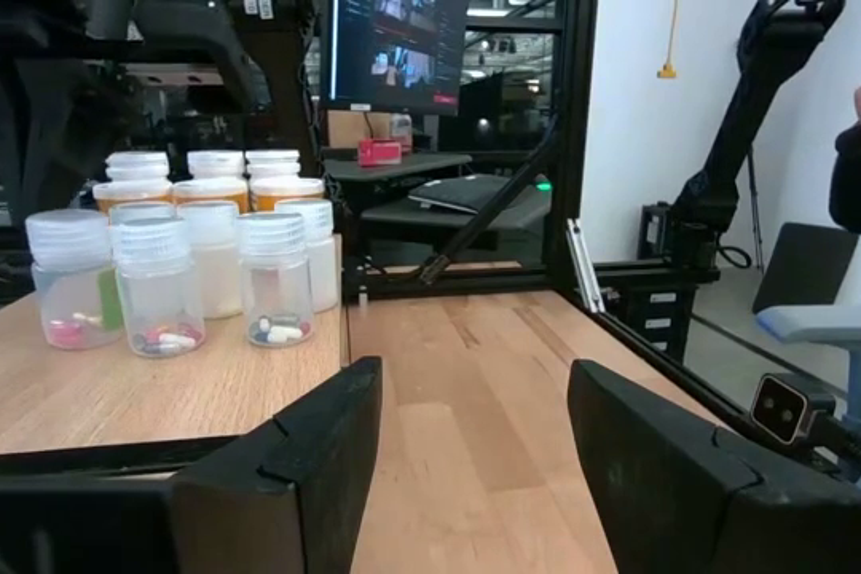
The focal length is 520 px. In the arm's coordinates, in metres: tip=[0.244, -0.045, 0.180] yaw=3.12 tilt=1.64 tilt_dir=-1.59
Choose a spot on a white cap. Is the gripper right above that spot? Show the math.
White cap: at (67, 231)
Where the gripper would land: (471, 553)
Gap right in the picture ~ -0.168 m
Gap up in the picture ~ 0.118 m
Picture right, in the arm's axes = (cos(yaw), sin(yaw)) = (cos(3.12), sin(3.12)) = (-1.000, 0.022)
Picture up, in the arm's axes = (-sin(yaw), cos(yaw)) = (-0.022, -1.000)
Move = gap right * picture right + gap up * picture up = -0.168 * (-1.000, 0.022) + 0.118 * (-0.022, -1.000) = (0.165, -0.122) m
Target = tip + move = (0.244, -0.045) + (0.165, -0.122) = (0.409, -0.167) m
Distance to move = sqrt(0.165**2 + (-0.122)**2) = 0.205 m
Lined up (within 0.02 m)? 0.205 >= 0.02, so no
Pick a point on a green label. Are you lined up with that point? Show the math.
Green label: at (106, 278)
Where the gripper would land: (471, 553)
Gap right in the picture ~ -0.158 m
Gap up in the picture ~ 0.125 m
Picture right, in the arm's axes = (cos(yaw), sin(yaw)) = (cos(3.12), sin(3.12)) = (-1.000, 0.022)
Picture up, in the arm's axes = (-sin(yaw), cos(yaw)) = (-0.022, -1.000)
Move = gap right * picture right + gap up * picture up = -0.158 * (-1.000, 0.022) + 0.125 * (-0.022, -1.000) = (0.155, -0.128) m
Target = tip + move = (0.244, -0.045) + (0.155, -0.128) = (0.399, -0.173) m
Distance to move = sqrt(0.155**2 + (-0.128)**2) = 0.201 m
Lined up (within 0.02 m)? 0.201 >= 0.02, so no
